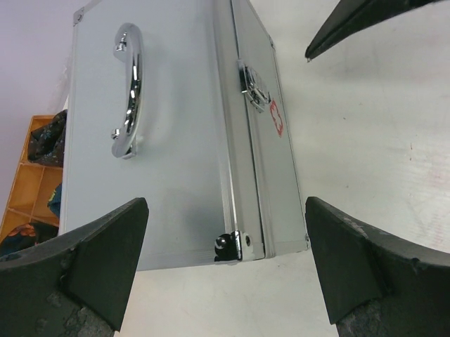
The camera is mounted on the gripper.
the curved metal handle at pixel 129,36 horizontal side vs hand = left
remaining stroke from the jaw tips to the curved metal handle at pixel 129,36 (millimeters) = 105
